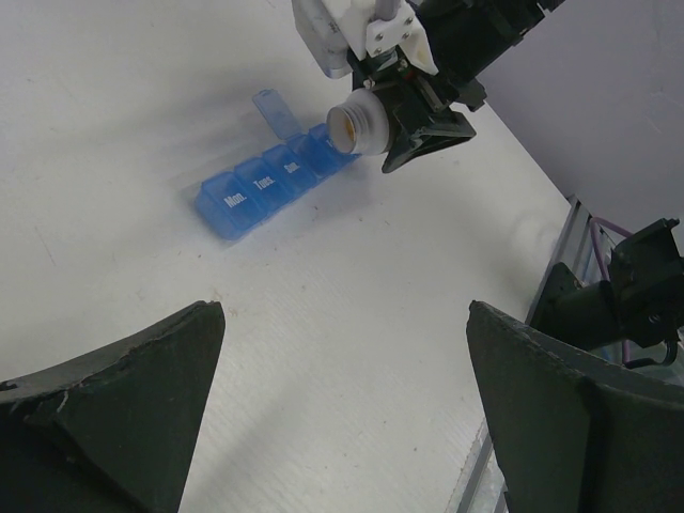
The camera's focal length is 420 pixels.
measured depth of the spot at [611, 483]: 2.7 inches
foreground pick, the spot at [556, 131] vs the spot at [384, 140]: The spot at [384, 140]
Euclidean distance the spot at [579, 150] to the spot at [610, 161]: 1.8 inches
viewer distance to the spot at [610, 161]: 24.5 inches
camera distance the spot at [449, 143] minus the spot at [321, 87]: -3.6 inches
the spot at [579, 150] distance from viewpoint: 25.0 inches
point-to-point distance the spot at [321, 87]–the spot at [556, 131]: 16.6 inches
